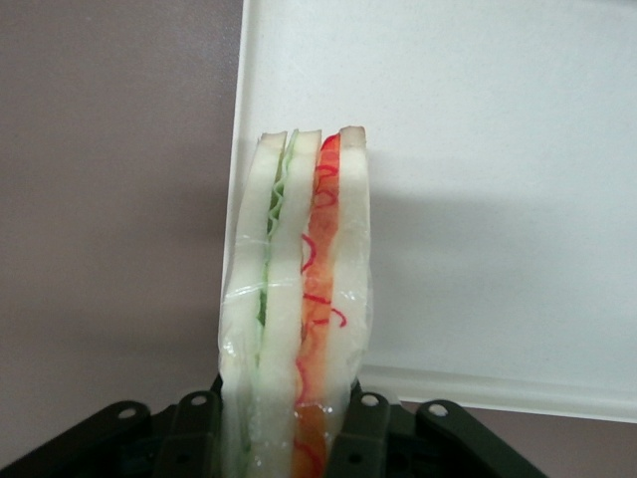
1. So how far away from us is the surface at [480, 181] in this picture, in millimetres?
Around 233 millimetres.
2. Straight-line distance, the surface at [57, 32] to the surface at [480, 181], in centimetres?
Close to 25.1 centimetres.
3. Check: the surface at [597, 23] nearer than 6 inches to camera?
No
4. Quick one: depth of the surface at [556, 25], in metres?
0.209 metres or so.
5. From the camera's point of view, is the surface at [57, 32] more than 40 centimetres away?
No
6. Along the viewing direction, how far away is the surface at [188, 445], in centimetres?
9.0 centimetres or so.
